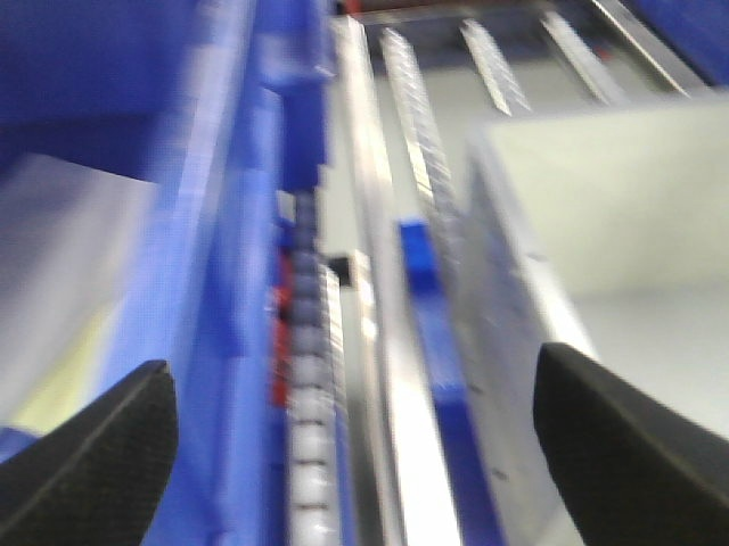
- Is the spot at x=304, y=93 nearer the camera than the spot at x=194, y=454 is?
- no
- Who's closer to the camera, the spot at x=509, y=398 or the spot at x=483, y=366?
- It's the spot at x=509, y=398.
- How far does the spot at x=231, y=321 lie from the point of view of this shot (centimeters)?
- It's roughly 30.6 cm from the lens.
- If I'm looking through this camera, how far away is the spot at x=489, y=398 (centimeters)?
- Roughly 45.8 cm from the viewpoint.
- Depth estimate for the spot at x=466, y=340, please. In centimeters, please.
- It's roughly 51.8 cm from the lens.
